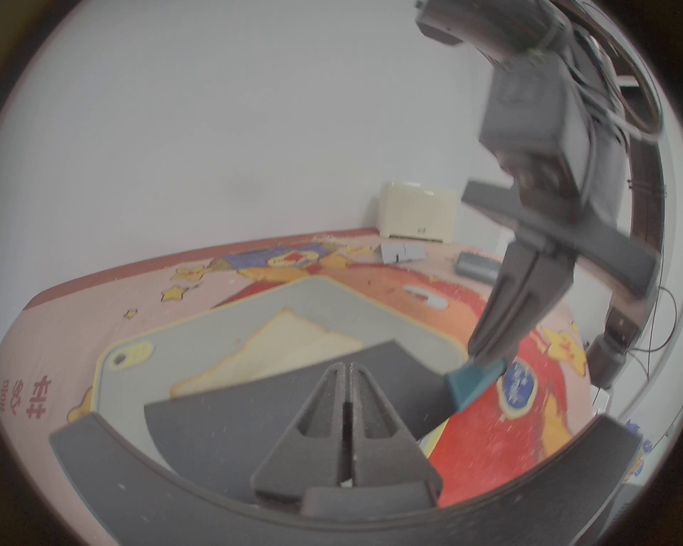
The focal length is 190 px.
The estimated depth of the spot at pixel 495,356 from the camera is eight centimetres.
In camera coordinates, the spot at pixel 435,204 has a depth of forty-seven centimetres.
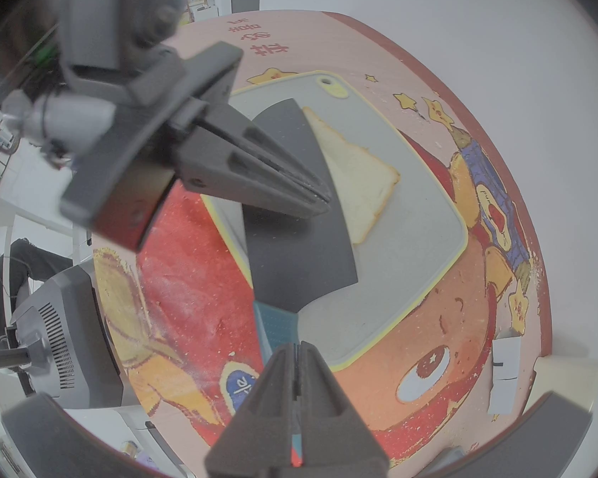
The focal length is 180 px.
The estimated depth of the bread slice at 356,181 from the camera is thirteen centimetres.
In camera coordinates, the spot at pixel 180,322 has a depth of ten centimetres.
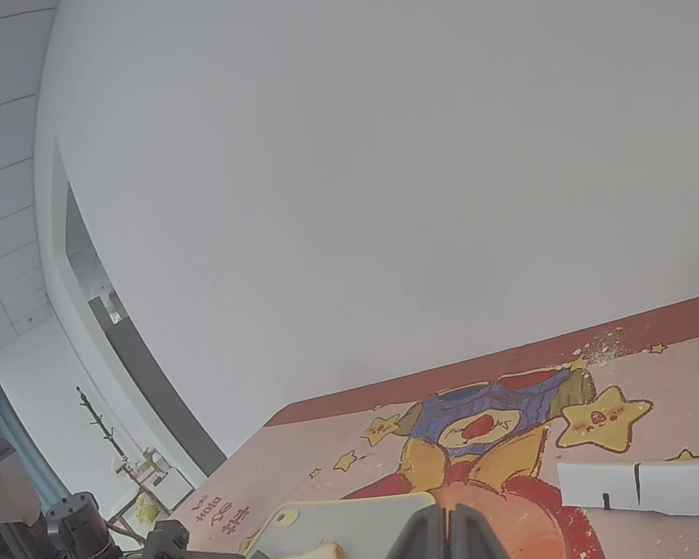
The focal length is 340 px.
The estimated depth of the cutting board at 360,516 from the camera is twenty-nine centimetres.
In camera coordinates, the white folded card at 646,486 has a depth of twelve centimetres.
